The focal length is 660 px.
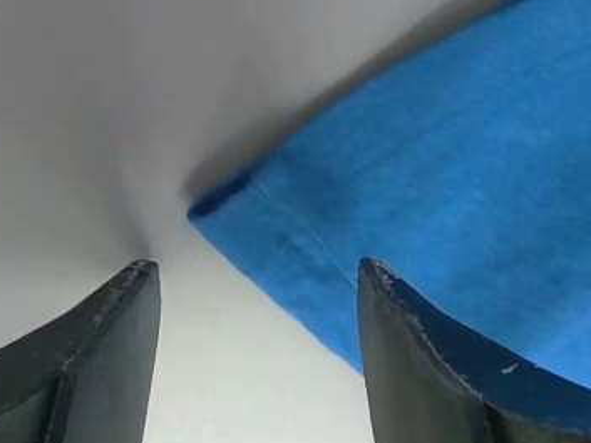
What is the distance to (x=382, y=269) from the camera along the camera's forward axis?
5.36 inches

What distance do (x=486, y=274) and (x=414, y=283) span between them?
20 mm

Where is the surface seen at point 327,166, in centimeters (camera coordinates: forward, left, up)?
(14.5, -0.7, 1.2)

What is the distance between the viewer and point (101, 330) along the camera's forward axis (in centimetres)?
9.9

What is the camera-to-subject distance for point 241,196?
5.71 inches

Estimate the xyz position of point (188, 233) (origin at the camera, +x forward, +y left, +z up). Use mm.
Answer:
(149, 25, -3)

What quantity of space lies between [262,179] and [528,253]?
7.8 centimetres

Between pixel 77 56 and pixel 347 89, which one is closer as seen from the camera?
pixel 77 56

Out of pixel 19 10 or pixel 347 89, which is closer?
pixel 19 10

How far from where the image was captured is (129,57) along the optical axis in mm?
120

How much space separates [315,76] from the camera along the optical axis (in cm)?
13.3

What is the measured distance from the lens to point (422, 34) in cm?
13.4

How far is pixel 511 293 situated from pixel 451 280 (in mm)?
18

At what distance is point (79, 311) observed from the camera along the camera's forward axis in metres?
0.11

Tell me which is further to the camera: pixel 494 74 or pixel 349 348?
pixel 349 348

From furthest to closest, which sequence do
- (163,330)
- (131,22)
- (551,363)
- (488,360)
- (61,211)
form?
(551,363), (163,330), (61,211), (131,22), (488,360)

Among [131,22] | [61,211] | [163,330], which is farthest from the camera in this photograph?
[163,330]

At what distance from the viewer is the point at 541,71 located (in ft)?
0.47

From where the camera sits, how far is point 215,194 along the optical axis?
14.5 centimetres

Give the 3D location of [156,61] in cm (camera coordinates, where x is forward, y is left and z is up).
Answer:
(12.2, 2.6, 3.1)

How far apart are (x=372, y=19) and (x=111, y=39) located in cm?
5.1

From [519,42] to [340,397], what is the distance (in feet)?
0.39

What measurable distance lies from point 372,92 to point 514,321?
85mm
